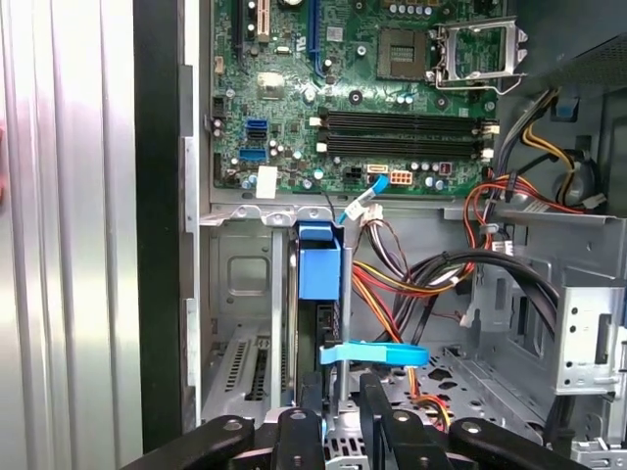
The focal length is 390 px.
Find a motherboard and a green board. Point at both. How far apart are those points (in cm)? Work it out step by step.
Motherboard: pixel (325, 97), depth: about 32.8 cm
Green board: pixel (351, 26), depth: about 32.4 cm
Difference across the image: about 6.3 cm
Depth difference = 32.8 - 32.4 = 0.4 cm
Distance = sqrt(difference across the image^2 + depth difference^2) = sqrt(6.3^2 + 0.4^2) = 6.3 cm
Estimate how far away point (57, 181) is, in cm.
33.6
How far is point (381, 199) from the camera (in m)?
0.352
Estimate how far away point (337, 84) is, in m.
0.328
